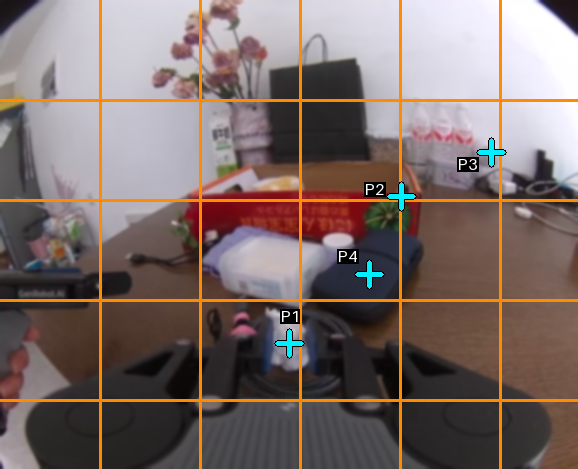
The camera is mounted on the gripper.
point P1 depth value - 4.9 inches
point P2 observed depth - 11.4 inches
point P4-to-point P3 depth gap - 11.9 inches
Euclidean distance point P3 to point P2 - 20.9 inches
